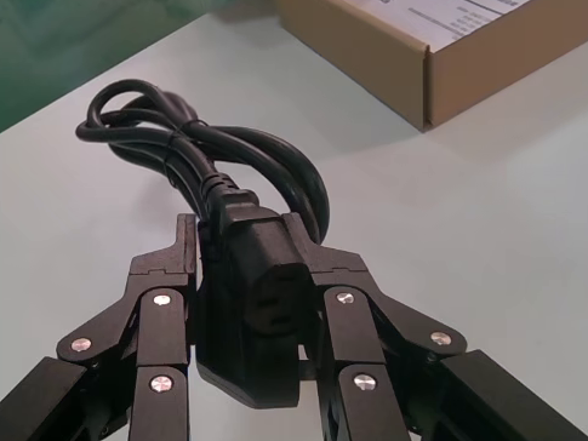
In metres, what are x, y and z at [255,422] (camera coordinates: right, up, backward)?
(-0.017, -0.087, -0.226)

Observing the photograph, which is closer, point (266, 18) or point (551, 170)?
point (551, 170)

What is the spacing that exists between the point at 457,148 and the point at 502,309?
99mm

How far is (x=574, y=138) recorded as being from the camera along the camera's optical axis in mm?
293

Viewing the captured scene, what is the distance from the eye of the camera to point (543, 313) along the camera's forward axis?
0.236 m

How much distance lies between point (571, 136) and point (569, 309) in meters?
0.103

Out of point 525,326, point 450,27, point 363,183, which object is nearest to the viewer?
point 525,326

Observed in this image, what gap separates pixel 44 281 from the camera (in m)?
0.296

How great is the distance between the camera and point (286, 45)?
0.394m

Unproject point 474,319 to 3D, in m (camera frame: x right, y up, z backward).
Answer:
(0.075, -0.042, -0.239)

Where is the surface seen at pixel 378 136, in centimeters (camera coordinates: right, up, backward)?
(4.7, 4.9, -31.7)

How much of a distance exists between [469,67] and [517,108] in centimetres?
3.8

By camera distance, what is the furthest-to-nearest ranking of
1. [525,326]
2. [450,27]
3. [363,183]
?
[450,27] > [363,183] > [525,326]

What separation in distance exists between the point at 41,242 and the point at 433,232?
0.232 metres

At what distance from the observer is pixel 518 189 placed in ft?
0.912

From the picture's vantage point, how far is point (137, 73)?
41.8cm

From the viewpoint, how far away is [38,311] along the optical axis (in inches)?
11.09

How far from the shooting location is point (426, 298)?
9.74 inches

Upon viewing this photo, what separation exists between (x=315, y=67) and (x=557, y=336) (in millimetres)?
226

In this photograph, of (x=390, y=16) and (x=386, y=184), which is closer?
(x=386, y=184)

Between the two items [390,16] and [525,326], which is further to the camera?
[390,16]

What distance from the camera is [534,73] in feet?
1.088

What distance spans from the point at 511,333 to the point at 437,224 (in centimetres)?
6.3
